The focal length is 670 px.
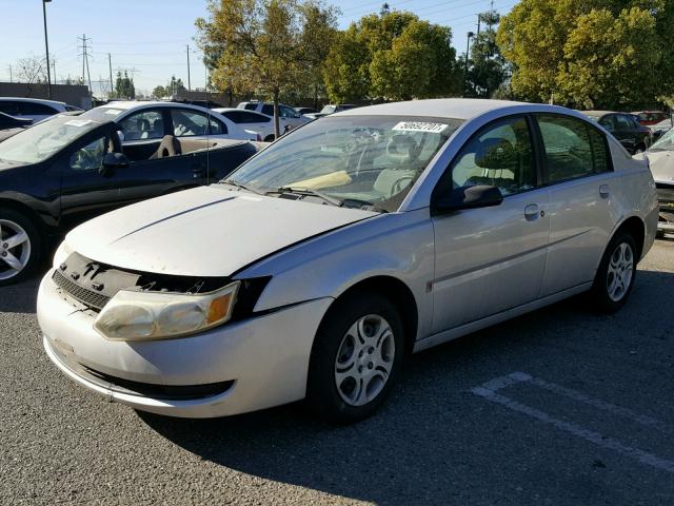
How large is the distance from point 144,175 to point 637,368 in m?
4.94

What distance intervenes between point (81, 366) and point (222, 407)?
812 millimetres

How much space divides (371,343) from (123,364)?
4.08ft

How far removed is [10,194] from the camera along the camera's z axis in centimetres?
606

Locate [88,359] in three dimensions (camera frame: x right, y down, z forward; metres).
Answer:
(-1.17, 0.50, 3.17)

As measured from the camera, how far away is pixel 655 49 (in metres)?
30.2

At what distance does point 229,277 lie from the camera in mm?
3037

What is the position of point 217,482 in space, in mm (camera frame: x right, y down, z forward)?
(-530, 1016, 2990)

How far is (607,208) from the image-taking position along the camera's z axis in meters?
5.08

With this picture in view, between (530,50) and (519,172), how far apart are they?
29.9 m

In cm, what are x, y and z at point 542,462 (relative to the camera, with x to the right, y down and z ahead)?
(98, 99, 320)

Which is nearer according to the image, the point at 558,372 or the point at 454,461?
the point at 454,461

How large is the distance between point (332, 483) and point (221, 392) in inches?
25.0

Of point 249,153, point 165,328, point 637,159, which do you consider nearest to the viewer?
point 165,328

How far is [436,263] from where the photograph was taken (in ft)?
12.4

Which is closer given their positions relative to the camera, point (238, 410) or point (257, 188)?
point (238, 410)

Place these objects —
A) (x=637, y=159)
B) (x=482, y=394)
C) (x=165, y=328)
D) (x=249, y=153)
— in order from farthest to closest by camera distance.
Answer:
(x=249, y=153)
(x=637, y=159)
(x=482, y=394)
(x=165, y=328)

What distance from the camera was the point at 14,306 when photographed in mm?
5531

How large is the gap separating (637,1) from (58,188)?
31758mm

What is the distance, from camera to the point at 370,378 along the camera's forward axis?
3.57 meters

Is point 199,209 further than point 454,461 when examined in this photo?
Yes

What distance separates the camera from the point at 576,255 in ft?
15.8

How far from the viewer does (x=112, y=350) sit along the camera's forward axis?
305cm
